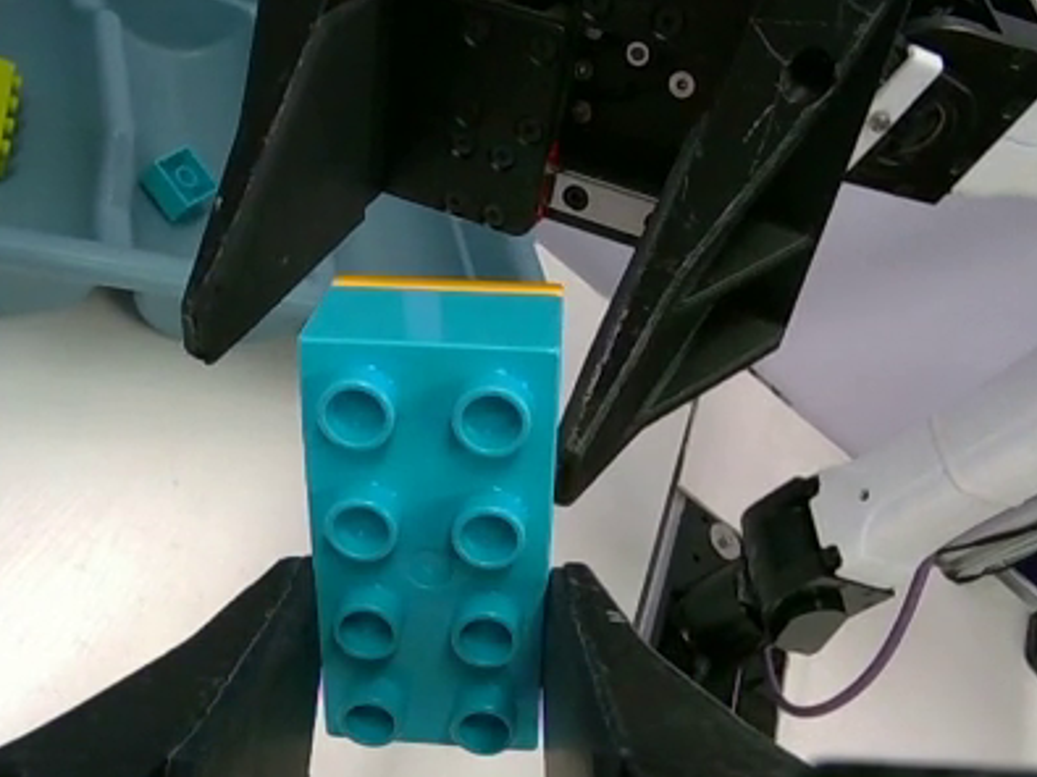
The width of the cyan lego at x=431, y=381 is 2.9 centimeters.
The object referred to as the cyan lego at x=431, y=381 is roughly 6.2 centimeters long.
